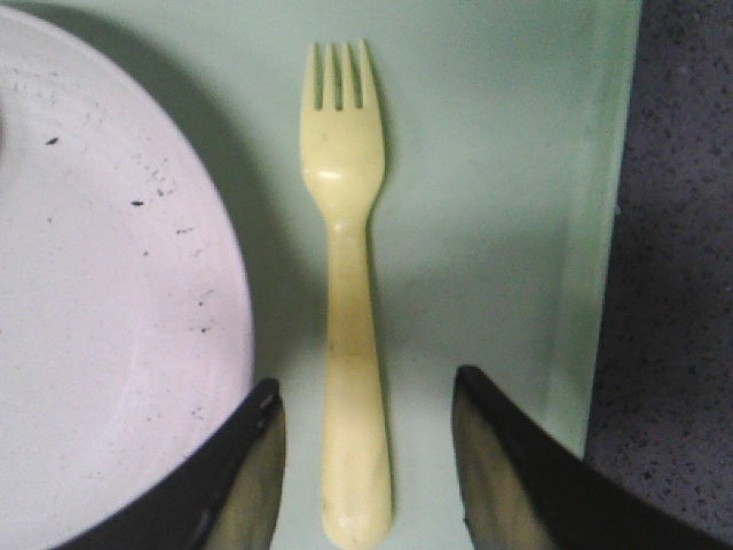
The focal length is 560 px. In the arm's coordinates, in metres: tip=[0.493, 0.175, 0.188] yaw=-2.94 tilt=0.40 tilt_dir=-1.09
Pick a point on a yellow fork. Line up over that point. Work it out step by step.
Yellow fork: at (346, 298)
Where the gripper would land: (399, 365)
Error right in the image ≈ -0.015 m
Error up in the image ≈ 0.022 m
Image right, in the arm's axes = (cos(yaw), sin(yaw)) = (cos(-2.94), sin(-2.94)) = (-0.980, -0.200)
Image up, in the arm's axes = (-sin(yaw), cos(yaw)) = (0.200, -0.980)
Move = error right × image right + error up × image up = -0.015 × (-0.980, -0.200) + 0.022 × (0.200, -0.980) = (0.019, -0.019) m
Goal = tip + move = (0.493, 0.175) + (0.019, -0.019) = (0.512, 0.156) m
Length of the move = √(0.019² + (-0.019)²) = 0.027 m
Already lined up (within 0.02 m)? 0.027 ≥ 0.02, so no
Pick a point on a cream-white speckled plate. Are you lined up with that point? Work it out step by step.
Cream-white speckled plate: at (104, 298)
Where the gripper would land: (399, 365)
Error right in the image ≈ -0.092 m
Error up in the image ≈ 0.024 m
Image right, in the arm's axes = (cos(yaw), sin(yaw)) = (cos(-2.94), sin(-2.94)) = (-0.980, -0.200)
Image up, in the arm's axes = (-sin(yaw), cos(yaw)) = (0.200, -0.980)
Move = error right × image right + error up × image up = -0.092 × (-0.980, -0.200) + 0.024 × (0.200, -0.980) = (0.095, -0.005) m
Goal = tip + move = (0.493, 0.175) + (0.095, -0.005) = (0.588, 0.170) m
Length of the move = √(0.095² + (-0.005)²) = 0.095 m
Lined up (within 0.02 m)? 0.095 ≥ 0.02, so no
